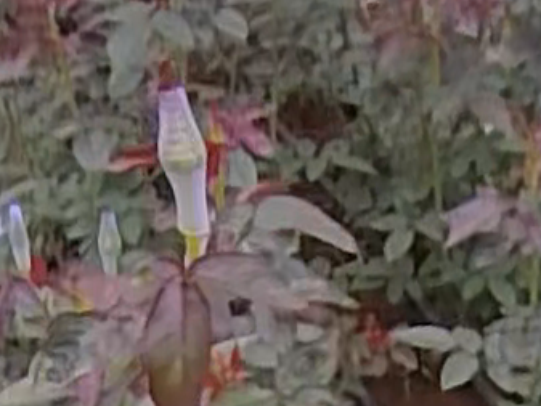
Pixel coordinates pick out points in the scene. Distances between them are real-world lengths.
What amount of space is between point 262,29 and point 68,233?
1.026ft

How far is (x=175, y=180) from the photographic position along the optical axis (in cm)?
43.0

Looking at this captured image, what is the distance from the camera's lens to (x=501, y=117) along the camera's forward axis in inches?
45.20

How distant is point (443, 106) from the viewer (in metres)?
1.174

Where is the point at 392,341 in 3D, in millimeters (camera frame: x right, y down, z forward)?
(117, 133, 1141)

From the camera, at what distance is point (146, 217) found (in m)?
1.287

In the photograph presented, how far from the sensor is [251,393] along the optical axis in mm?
465

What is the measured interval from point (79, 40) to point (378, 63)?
0.297 metres

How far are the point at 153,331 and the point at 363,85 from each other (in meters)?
0.850

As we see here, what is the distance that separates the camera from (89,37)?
1.100 m

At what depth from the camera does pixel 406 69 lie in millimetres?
1237

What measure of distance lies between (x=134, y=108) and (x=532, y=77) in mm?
421

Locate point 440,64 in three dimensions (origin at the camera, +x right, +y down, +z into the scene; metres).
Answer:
(0.178, -0.145, 1.229)

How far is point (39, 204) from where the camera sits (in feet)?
4.136

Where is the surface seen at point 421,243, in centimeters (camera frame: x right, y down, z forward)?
(16.4, 4.3, 128.4)

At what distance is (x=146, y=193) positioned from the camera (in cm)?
128.3

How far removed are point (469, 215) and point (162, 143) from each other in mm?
491
